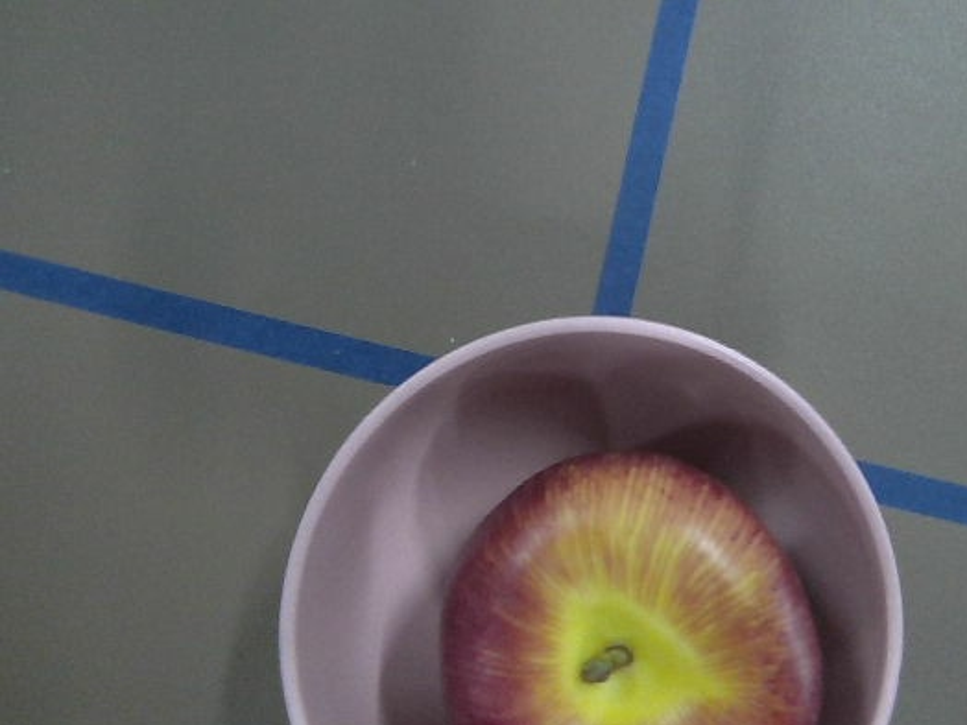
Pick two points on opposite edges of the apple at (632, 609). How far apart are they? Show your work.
Real span: about 7.5 cm
Edges: (447, 609), (809, 609)
Span in pixels = 809 - 447 = 362 px
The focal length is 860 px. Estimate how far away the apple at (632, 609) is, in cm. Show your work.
Depth = focal length * real span / span in pixels = 860 * 7.5 / 362 = 17.8 cm
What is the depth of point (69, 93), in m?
0.228
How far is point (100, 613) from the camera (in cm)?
21.7
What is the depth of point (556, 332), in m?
0.178
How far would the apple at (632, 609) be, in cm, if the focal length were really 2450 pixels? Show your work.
Depth = focal length * real span / span in pixels = 2450 * 7.5 / 362 = 50.8 cm
